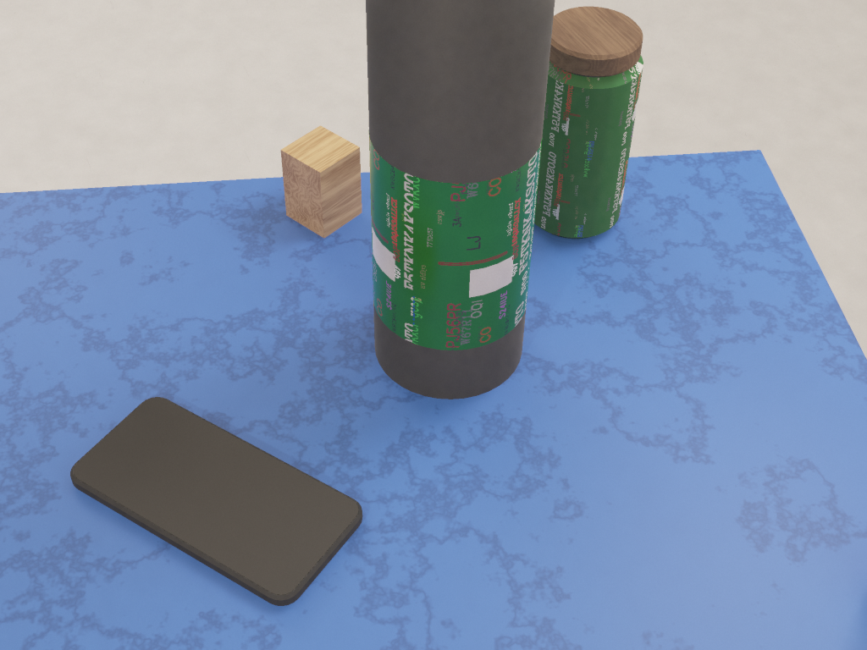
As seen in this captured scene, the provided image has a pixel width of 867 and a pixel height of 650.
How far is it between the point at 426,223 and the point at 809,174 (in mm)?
1929

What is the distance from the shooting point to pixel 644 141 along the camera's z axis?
2454 mm

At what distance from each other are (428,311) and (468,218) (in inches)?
2.66

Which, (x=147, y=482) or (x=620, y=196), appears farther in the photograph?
(x=620, y=196)

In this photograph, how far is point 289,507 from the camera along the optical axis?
63.6 centimetres

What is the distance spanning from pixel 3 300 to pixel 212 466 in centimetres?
20.0

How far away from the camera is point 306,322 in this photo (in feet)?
2.45

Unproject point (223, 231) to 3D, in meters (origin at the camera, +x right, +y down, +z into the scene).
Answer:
(-0.138, -0.061, 0.805)

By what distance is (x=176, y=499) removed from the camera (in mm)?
638

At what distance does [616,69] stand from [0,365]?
39.7cm

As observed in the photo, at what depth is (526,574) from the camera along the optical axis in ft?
2.03

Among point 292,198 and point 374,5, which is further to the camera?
point 292,198

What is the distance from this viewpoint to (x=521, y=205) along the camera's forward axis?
62.4 cm

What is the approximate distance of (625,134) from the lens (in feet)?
2.47

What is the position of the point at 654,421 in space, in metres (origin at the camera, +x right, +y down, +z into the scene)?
(0.125, 0.054, 0.693)

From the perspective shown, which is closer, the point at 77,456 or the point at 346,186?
the point at 77,456

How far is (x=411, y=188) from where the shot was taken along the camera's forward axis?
604 millimetres

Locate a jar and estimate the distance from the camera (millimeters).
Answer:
(588, 120), 733 millimeters
